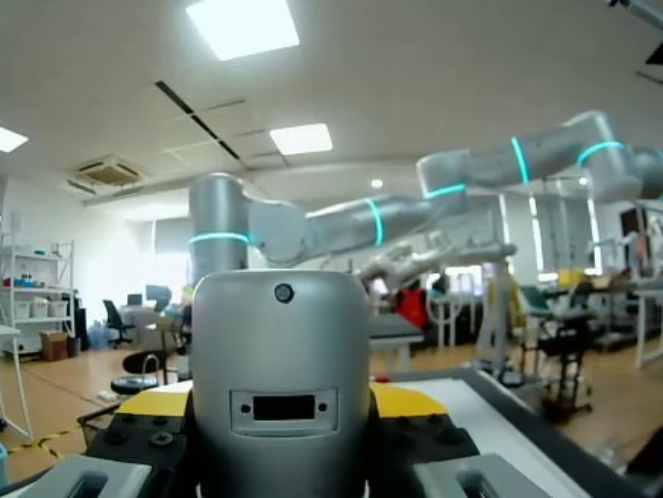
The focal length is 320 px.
Input: Which is at less depth: the point at column 383, row 278 or the point at column 285, row 190?
1) the point at column 285, row 190
2) the point at column 383, row 278
Output: 2
Input: How far does the point at column 21, row 278 lie from the point of view of this shot?
1) 2.8 metres
2) 0.4 metres
3) 0.7 metres
4) 1.4 metres
Output: 1
Input: 10 metres — is the point at column 469, row 319 closer than that to the camera?
1) No
2) Yes
Output: 2
Input: Can you tell me whether the point at column 108, row 208 or the point at column 217, row 141 is closer to the camera?
1) the point at column 108, row 208
2) the point at column 217, row 141
Output: 2
Input: Depth to the point at column 460, row 321, please.
1) 7.5 metres
2) 4.5 metres
Output: 2
